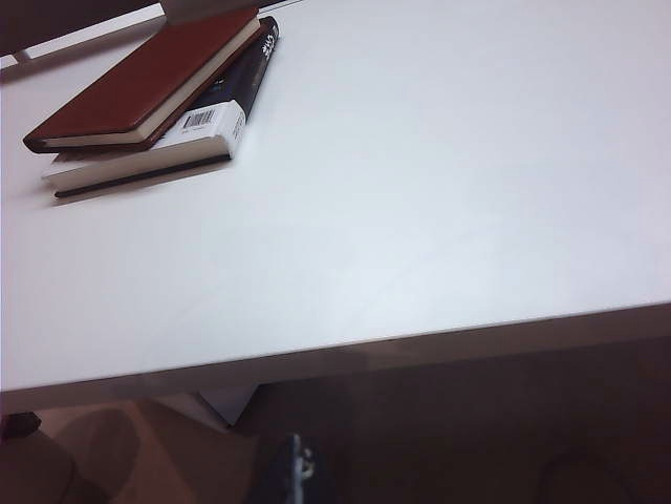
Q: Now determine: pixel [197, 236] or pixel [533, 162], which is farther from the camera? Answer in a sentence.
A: The more distant is pixel [197, 236].
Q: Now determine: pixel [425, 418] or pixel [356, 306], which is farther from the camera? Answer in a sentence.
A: The more distant is pixel [425, 418].
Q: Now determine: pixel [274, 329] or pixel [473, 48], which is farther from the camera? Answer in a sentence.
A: The more distant is pixel [473, 48].
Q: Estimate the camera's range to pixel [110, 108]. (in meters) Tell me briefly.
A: 0.411 m or so.
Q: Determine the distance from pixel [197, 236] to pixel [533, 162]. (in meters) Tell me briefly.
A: Straight line: 0.216 m.
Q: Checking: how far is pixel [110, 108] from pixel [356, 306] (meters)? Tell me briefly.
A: 0.308 m or so.
